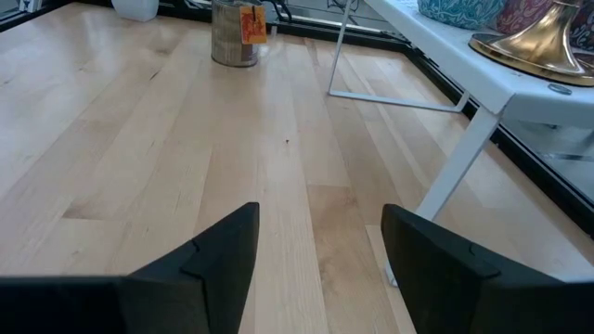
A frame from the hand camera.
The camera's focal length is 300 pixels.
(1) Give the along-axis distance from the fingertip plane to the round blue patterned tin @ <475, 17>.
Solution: 14.2 centimetres
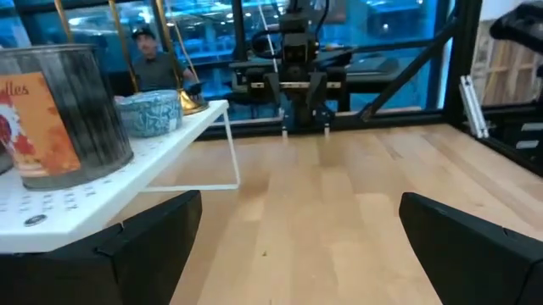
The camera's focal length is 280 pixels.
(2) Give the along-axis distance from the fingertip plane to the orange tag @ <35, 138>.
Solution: 7.1 centimetres
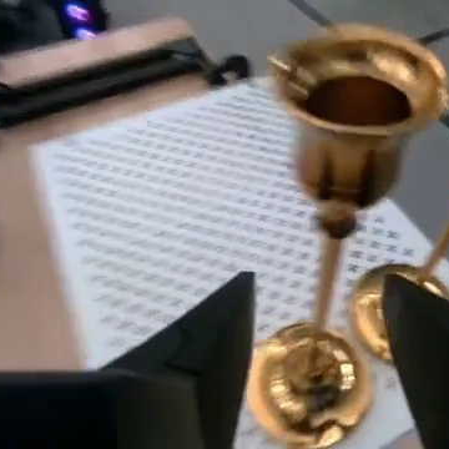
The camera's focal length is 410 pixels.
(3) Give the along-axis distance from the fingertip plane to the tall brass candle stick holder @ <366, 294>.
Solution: 12.1 centimetres
